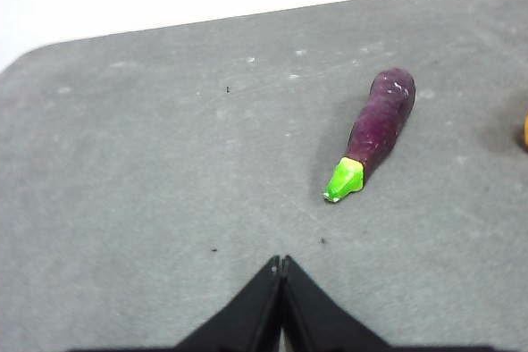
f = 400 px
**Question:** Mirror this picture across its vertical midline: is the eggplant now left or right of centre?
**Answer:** Left.

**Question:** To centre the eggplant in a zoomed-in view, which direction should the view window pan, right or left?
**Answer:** Right.

